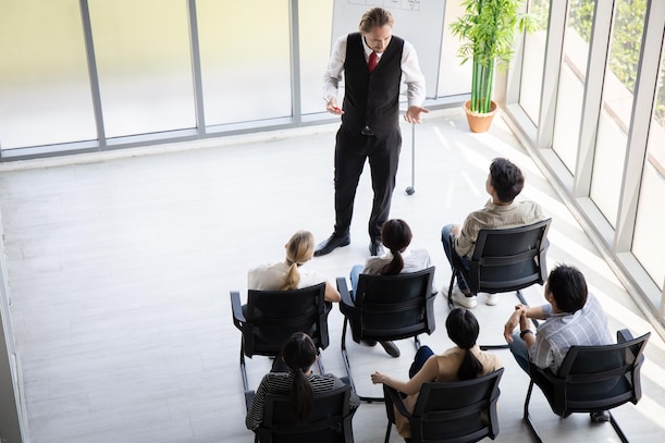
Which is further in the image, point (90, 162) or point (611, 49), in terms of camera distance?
point (90, 162)

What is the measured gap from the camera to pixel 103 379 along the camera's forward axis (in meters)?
5.63

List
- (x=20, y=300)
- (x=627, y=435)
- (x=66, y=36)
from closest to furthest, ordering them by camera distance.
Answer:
(x=627, y=435) < (x=20, y=300) < (x=66, y=36)

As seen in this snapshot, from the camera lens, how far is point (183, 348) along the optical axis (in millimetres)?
5891

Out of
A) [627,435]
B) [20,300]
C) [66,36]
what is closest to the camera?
[627,435]

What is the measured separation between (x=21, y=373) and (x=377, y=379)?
237 cm

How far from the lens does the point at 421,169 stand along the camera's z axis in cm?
799

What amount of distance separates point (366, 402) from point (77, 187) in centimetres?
365

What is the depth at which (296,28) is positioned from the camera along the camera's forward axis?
8334 mm

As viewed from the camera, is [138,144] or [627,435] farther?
[138,144]

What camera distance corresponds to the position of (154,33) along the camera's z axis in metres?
8.07

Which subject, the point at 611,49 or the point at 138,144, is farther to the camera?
the point at 138,144

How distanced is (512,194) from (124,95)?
4138mm

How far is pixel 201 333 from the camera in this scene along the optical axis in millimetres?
6032

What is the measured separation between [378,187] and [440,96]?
2.71 metres

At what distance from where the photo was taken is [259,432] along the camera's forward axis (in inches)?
173

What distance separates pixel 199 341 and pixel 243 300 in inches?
20.6

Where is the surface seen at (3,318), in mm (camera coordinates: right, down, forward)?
(-1774, 523, 4918)

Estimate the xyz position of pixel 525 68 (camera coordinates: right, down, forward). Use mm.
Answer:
(1850, -1473, 8749)

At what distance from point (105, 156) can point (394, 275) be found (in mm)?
4109

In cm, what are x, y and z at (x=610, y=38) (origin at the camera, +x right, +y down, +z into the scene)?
(210, -138, 689)

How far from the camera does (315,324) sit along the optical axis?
520cm

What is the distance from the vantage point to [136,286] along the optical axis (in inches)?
256
